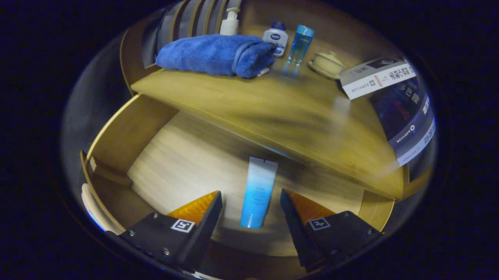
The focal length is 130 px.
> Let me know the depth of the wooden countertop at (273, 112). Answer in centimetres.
I'd estimate 11.1 cm.
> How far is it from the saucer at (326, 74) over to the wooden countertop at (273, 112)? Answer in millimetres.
225 mm
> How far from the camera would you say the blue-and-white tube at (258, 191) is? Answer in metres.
That's 0.163 m.
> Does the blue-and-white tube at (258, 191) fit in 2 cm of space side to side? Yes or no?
No.
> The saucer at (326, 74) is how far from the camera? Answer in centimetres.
Estimated at 20.4 cm.
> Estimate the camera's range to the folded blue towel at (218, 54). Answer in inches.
Estimated at 3.9 in.
